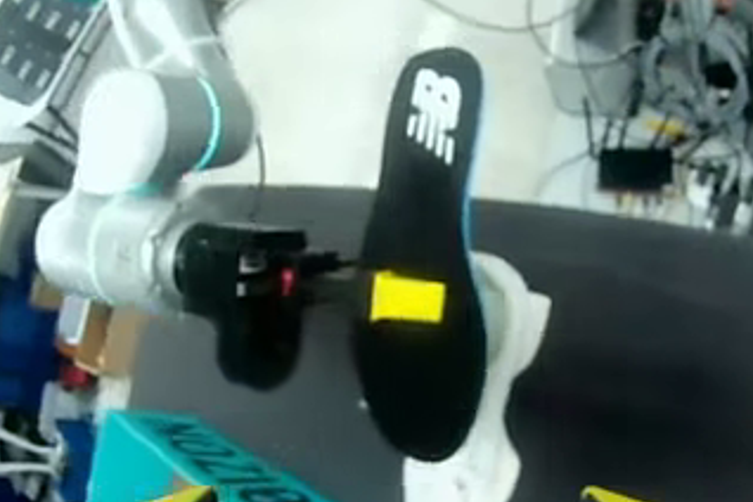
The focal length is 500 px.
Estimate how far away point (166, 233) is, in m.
0.336
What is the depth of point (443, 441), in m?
0.306
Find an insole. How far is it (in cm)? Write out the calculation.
Position in the image: (425, 261)
Endpoints: (361, 254), (467, 254)
Size in the image = 467 - 361 = 106 px
Physical size ≈ 6.6 cm
Distance = focal length · physical size / size in the image = 500 · 6.6 / 106 = 31.1 cm
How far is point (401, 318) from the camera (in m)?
0.303
